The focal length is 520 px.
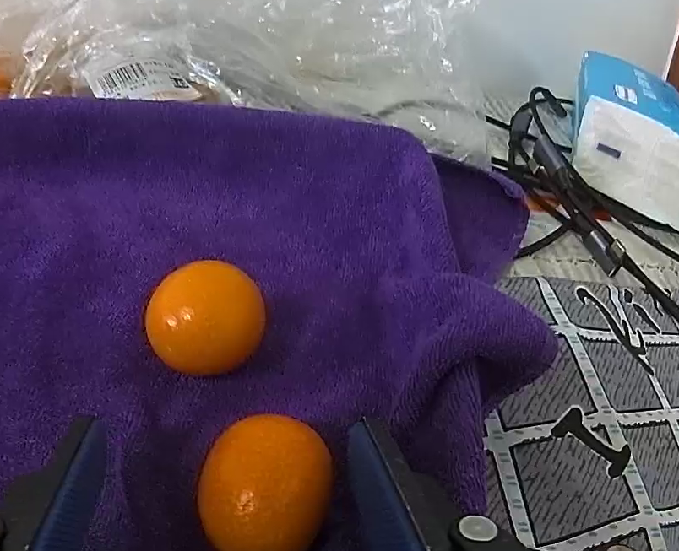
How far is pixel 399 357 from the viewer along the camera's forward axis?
0.147 metres

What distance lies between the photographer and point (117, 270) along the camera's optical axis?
6.62 inches

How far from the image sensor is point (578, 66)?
0.384 meters

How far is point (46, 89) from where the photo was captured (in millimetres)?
207

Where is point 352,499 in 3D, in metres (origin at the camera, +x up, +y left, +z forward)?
(-0.055, -0.005, 0.121)

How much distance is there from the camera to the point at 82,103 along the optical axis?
0.196 m

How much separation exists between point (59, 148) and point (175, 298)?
0.384ft

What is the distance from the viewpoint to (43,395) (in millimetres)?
128

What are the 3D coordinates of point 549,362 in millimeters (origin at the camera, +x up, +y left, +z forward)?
(-22, -56, 128)

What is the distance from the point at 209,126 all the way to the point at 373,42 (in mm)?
130

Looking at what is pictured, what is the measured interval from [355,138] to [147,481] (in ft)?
0.482

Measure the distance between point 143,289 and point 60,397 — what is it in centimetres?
4.9

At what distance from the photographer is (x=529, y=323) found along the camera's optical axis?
0.129m

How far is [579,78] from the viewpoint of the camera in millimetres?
361

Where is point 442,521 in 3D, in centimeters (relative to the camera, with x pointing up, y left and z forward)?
(-4.0, -1.9, 7.9)

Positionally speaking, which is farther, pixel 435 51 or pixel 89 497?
pixel 435 51

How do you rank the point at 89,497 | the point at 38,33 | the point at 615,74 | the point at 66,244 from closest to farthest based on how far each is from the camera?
the point at 89,497 → the point at 66,244 → the point at 38,33 → the point at 615,74

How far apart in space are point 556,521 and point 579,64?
0.379 meters

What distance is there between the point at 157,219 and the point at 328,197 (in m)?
0.067

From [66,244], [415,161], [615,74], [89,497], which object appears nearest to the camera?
[89,497]

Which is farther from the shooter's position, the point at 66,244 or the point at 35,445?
the point at 66,244

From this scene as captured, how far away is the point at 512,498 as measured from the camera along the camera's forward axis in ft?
0.451

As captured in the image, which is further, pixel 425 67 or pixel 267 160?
pixel 425 67
